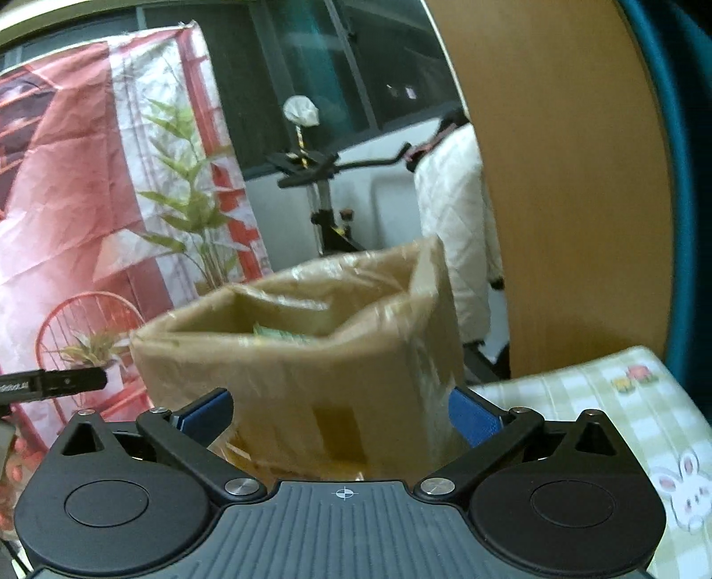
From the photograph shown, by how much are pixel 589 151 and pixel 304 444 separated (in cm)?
52.8

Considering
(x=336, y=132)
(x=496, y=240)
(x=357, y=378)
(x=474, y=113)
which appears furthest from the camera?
(x=336, y=132)

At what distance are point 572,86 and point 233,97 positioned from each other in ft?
5.74

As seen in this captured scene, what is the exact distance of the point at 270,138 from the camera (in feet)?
5.50

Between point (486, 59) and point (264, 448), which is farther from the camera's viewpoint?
point (486, 59)

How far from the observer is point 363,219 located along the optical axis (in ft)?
4.98

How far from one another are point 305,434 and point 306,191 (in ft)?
4.28

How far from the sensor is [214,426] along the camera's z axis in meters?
0.10

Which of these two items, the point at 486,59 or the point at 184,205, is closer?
the point at 486,59

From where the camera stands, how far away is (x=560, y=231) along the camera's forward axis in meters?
0.44

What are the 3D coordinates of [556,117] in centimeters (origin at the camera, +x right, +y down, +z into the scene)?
(31.8, -29.2, 35.9)

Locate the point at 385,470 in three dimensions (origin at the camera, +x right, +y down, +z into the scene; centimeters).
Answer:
(3.0, 11.1, 21.5)

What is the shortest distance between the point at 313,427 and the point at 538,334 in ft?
1.63

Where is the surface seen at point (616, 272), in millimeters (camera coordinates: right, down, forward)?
(430, -63, 390)

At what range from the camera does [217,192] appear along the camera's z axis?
3.579ft

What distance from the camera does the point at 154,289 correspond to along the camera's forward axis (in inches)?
38.75

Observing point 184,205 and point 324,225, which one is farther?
point 324,225

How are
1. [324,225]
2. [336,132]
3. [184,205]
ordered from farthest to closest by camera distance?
[336,132] → [324,225] → [184,205]

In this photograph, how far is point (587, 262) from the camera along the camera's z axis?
1.390 ft

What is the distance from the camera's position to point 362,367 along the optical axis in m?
0.18

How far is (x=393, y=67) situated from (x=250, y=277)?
1172mm

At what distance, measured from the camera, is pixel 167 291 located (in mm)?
1019

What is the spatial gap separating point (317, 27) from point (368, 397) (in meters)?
2.01
